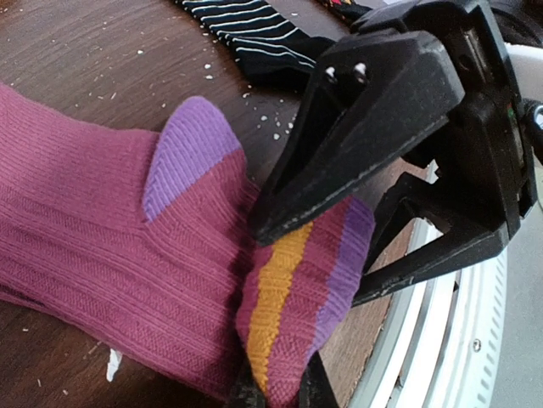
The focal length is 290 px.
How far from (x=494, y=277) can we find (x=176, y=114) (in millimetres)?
270

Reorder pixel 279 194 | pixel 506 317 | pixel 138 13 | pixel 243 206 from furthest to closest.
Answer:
pixel 506 317 → pixel 138 13 → pixel 243 206 → pixel 279 194

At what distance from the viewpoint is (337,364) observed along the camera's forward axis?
115 millimetres

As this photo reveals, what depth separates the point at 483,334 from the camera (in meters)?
0.165

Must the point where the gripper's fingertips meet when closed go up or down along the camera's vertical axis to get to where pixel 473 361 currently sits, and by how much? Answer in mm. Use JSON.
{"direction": "down", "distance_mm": 52}

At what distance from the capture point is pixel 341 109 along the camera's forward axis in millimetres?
103

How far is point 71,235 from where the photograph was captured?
80mm

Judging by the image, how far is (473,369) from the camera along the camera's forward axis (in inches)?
5.82

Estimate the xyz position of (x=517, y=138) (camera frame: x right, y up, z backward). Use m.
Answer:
(0.081, 0.025, -0.071)

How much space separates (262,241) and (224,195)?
0.026m

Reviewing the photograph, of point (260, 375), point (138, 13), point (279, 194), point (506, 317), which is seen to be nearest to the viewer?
point (260, 375)

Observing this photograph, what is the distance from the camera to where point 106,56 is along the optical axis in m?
0.122

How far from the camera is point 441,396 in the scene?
0.131 meters

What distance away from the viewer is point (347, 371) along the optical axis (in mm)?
116

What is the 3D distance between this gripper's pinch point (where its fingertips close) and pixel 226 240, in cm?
4.7

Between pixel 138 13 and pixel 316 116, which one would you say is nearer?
pixel 316 116

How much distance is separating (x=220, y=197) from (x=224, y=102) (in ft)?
0.221

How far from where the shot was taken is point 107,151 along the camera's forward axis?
9.6 centimetres

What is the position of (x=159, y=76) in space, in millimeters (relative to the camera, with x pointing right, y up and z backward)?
(-64, 72, -132)

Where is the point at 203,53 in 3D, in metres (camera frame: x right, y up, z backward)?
(-0.047, 0.097, -0.152)

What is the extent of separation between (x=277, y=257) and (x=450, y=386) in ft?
0.501

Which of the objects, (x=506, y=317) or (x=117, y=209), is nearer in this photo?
(x=117, y=209)

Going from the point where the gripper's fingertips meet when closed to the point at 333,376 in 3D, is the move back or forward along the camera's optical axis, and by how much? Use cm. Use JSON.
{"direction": "forward", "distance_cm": 1.8}

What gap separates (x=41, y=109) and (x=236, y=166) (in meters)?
0.093

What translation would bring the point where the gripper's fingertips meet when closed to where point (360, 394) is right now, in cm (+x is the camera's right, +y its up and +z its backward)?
(3.8, -3.6, -2.3)

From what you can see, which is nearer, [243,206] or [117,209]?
[117,209]

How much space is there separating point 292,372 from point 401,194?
0.095 m
